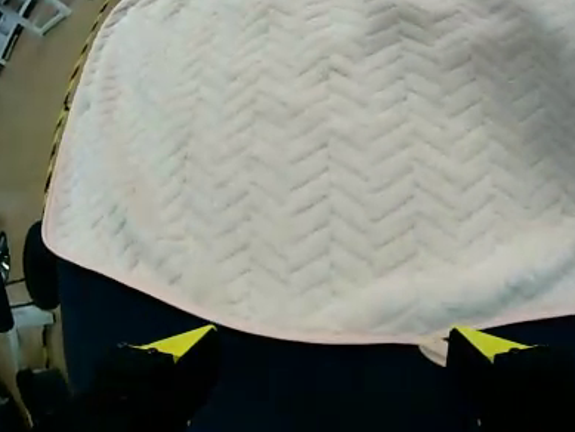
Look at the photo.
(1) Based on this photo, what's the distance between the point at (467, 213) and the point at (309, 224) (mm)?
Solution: 97
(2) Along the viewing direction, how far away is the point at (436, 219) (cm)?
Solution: 17.1
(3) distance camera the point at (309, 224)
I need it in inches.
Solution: 7.5
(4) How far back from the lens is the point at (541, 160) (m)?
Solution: 0.154
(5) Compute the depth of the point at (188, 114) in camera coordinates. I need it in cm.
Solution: 22.3
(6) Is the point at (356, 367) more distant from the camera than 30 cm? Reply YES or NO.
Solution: NO.
